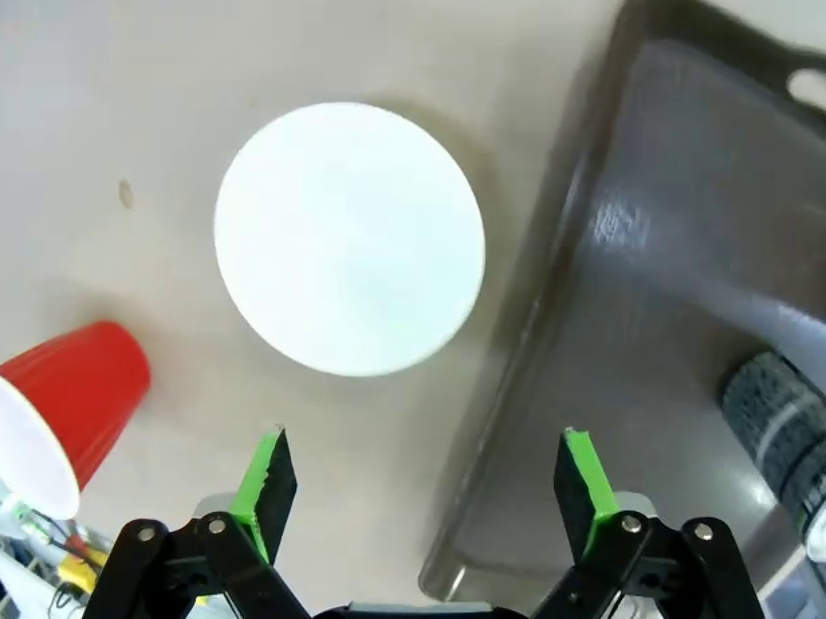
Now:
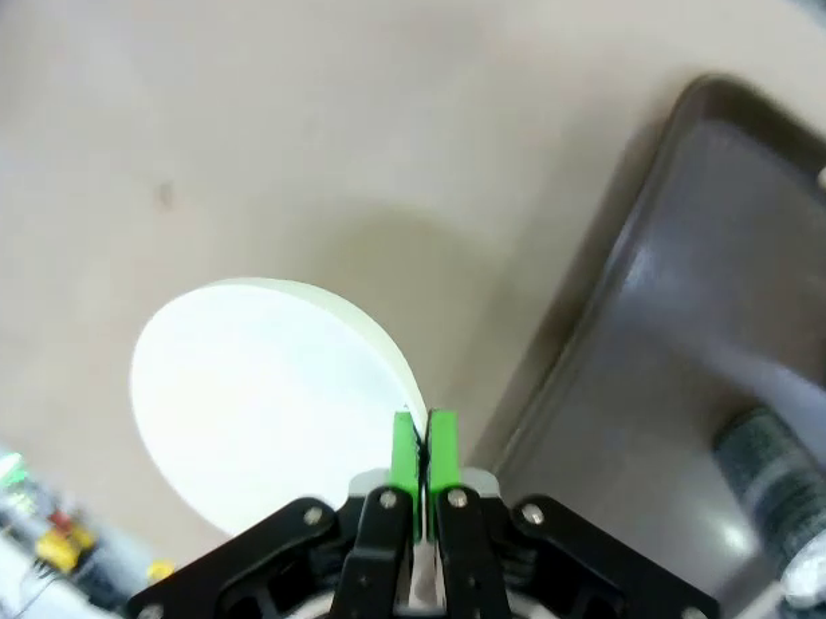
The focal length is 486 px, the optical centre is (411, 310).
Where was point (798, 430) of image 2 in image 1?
[811, 371]
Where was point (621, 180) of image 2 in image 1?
[569, 119]
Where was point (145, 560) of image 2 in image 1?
hidden
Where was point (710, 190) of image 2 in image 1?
[670, 118]
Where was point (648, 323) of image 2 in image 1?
[624, 272]
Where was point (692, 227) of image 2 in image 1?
[657, 160]
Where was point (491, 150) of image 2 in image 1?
[423, 109]
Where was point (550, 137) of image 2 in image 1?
[484, 85]
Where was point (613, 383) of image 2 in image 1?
[596, 343]
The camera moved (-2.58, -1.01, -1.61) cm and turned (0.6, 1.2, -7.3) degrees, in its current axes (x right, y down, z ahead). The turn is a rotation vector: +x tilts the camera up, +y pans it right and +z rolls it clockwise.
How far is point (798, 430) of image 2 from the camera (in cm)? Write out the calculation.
Match in image 1: (811, 371)
Lens distortion: too large to triangulate
Depth ≈ 24.2 cm
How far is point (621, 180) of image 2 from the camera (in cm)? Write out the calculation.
Match in image 1: (569, 119)
Lens distortion: too large to triangulate
Depth ≈ 21.6 cm
